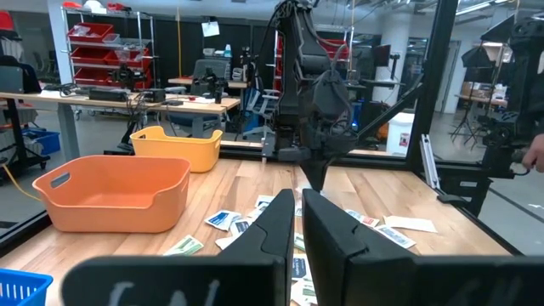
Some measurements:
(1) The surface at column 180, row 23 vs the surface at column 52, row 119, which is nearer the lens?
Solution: The surface at column 52, row 119
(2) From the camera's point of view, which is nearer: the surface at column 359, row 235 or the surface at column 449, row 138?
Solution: The surface at column 359, row 235
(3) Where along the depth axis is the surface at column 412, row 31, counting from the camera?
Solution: 4.10m
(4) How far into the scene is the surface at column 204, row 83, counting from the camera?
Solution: 2.46m
